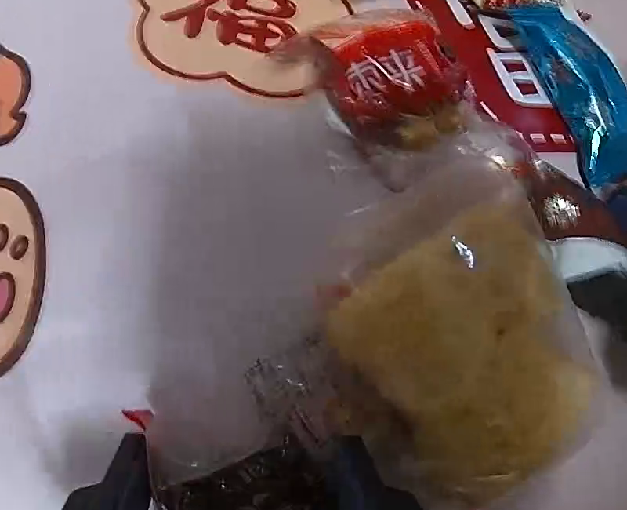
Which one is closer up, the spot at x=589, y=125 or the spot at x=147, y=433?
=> the spot at x=147, y=433
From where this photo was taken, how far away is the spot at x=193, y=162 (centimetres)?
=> 14 cm
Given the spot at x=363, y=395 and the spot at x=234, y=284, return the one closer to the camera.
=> the spot at x=363, y=395
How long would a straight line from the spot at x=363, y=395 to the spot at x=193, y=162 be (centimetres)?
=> 8 cm
